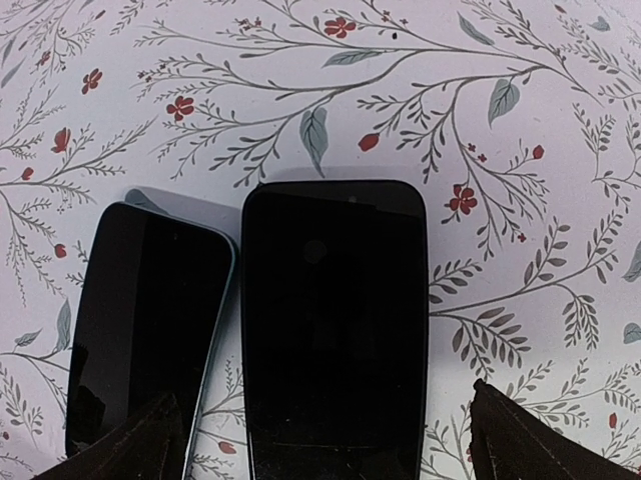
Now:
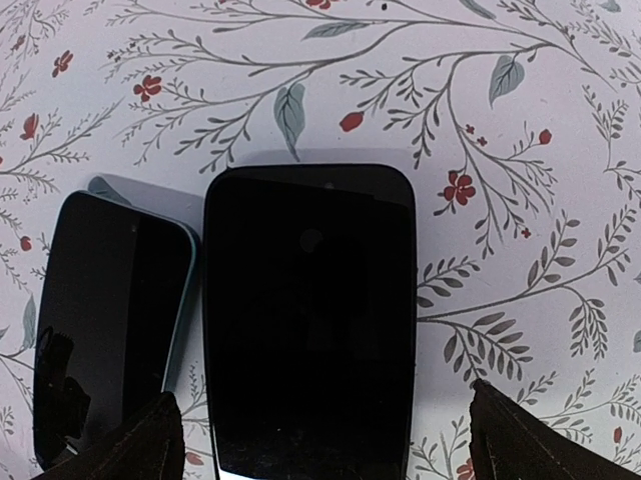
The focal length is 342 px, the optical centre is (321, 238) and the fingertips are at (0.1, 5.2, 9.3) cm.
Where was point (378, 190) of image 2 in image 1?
[393, 203]
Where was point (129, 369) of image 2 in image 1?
[170, 364]
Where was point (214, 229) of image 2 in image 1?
[251, 238]
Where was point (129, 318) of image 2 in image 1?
[171, 318]
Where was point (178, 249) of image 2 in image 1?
[219, 255]
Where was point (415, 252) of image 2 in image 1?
[426, 256]
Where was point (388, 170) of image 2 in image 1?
[401, 185]
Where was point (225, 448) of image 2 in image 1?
[259, 435]
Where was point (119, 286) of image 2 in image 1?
[161, 289]
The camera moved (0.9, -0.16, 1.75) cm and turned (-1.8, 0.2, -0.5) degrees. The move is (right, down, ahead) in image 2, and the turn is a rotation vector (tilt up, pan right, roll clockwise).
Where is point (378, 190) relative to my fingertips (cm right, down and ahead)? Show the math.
In image 1: (393, 203)
Lens distortion: too large to triangulate
Depth: about 11.2 cm
Right of the camera = (x - centre x) * depth / focal length = (378 - 321) * 11.2 / 342 = 1.9 cm
Down from the camera = (y - centre y) * depth / focal length = (190 - 238) * 11.2 / 342 = -1.6 cm
From the fingertips = (right, down, depth) - fingertips = (1.9, -1.6, 11.2) - (0.1, 5.2, 9.3) = (1.8, -6.8, 1.9) cm
Between the fingers? no
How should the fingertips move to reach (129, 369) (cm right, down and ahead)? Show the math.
In image 1: (170, 364)
Lens distortion: too large to triangulate
Depth: about 10.7 cm
Right of the camera: about -7.2 cm
Down from the camera: about 4.9 cm
From the fingertips = (right, down, depth) - fingertips = (-7.2, 4.9, 10.7) - (0.1, 5.2, 9.3) = (-7.3, -0.3, 1.4) cm
Between the fingers? no
